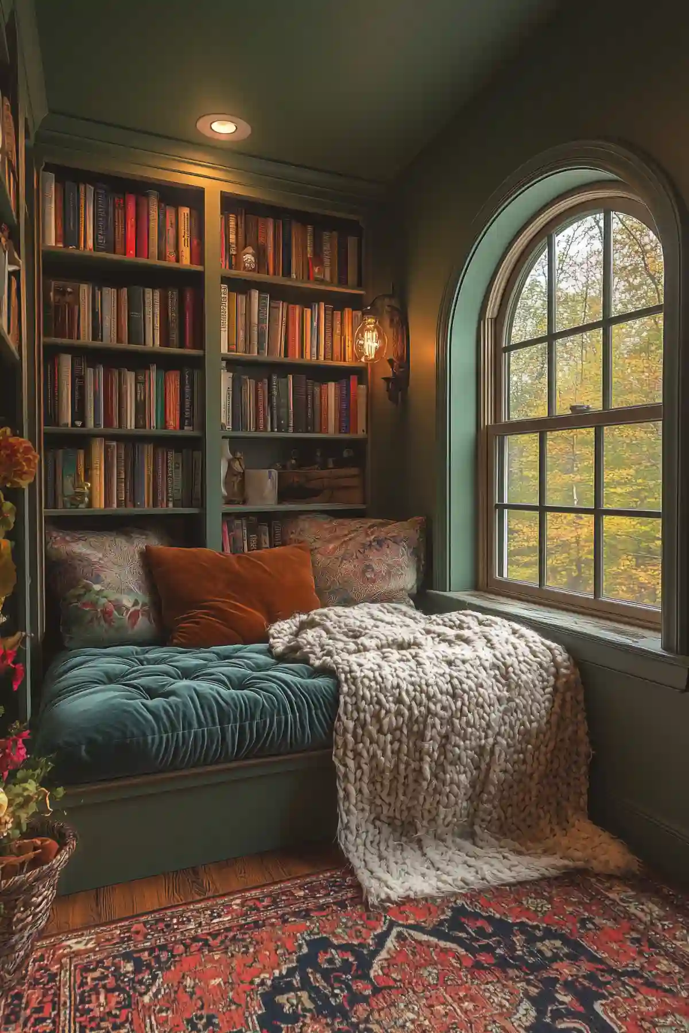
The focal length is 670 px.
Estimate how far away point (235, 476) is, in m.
3.070
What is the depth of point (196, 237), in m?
2.914
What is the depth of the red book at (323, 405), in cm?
321.9
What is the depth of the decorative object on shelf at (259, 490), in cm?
305.7
